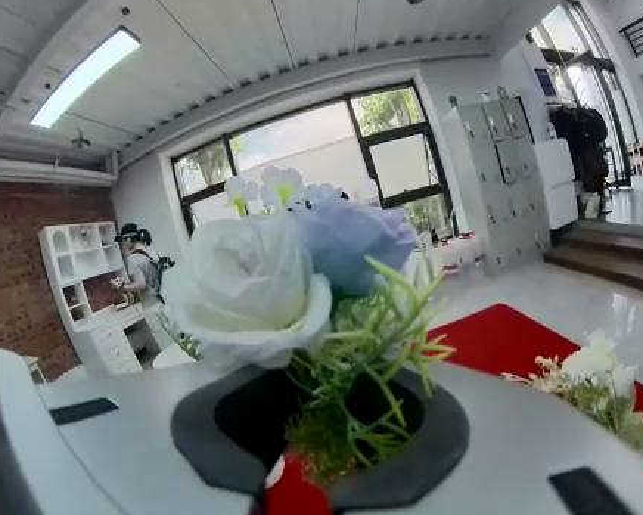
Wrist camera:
> So how far away from us is pixel [292, 146] in this picture?
I'd estimate 2.71m.
> So how far away from us is pixel [291, 45] in this picture?
I'd estimate 1.65m.
> So how far away from us is pixel [204, 39] in this picture?
I'd estimate 1.25m.
> So how far away from us is pixel [444, 105] in this picture?
I'd estimate 2.08m.
> So how far away from us is pixel [227, 133] in this picture?
I'd estimate 2.65m.
> So how far away from us is pixel [522, 232] in this picture?
I'd estimate 1.90m.
> How far from pixel [416, 58] is pixel [522, 232]?
Close to 2.37m.
